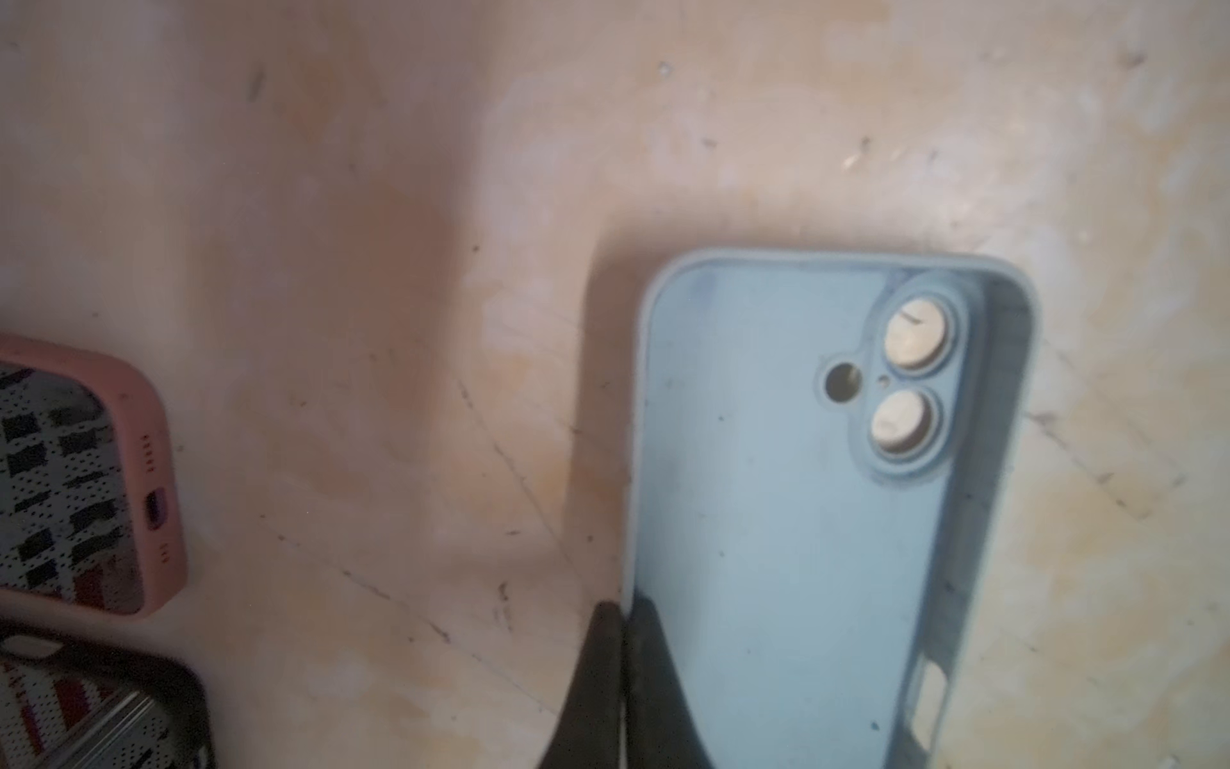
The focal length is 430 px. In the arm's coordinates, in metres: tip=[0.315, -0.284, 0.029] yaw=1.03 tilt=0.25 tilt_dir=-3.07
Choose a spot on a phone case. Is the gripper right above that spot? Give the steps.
Phone case: pixel (822, 460)
Going straight down, the gripper lands at: (631, 565)
Gap right in the picture ≈ 0.042 m
Gap up in the picture ≈ 0.033 m
Picture right, in the arm's axes = (cos(yaw), sin(yaw)) = (cos(1.03), sin(1.03)) = (0.515, 0.857)
Picture up, in the arm's axes = (-sin(yaw), cos(yaw)) = (-0.857, 0.515)
Move = gap right × picture right + gap up × picture up = 0.042 × (0.515, 0.857) + 0.033 × (-0.857, 0.515) = (-0.007, 0.053) m
Goal = tip + move = (0.315, -0.284) + (-0.007, 0.053) = (0.308, -0.231) m
Distance to move = √((-0.007)² + 0.053²) = 0.053 m
Lined up (within 0.02 m)? 0.053 ≥ 0.02, so no
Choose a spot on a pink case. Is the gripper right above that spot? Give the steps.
Pink case: pixel (117, 495)
Going straight down, the gripper lands at: (631, 565)
Gap right in the picture ≈ -0.136 m
Gap up in the picture ≈ 0.016 m
Picture right, in the arm's axes = (cos(yaw), sin(yaw)) = (cos(1.03), sin(1.03)) = (0.515, 0.857)
Picture up, in the arm's axes = (-sin(yaw), cos(yaw)) = (-0.857, 0.515)
Move = gap right × picture right + gap up × picture up = -0.136 × (0.515, 0.857) + 0.016 × (-0.857, 0.515) = (-0.084, -0.108) m
Goal = tip + move = (0.315, -0.284) + (-0.084, -0.108) = (0.231, -0.392) m
Distance to move = √((-0.084)² + (-0.108)²) = 0.137 m
Lined up (within 0.02 m)? 0.137 ≥ 0.02, so no
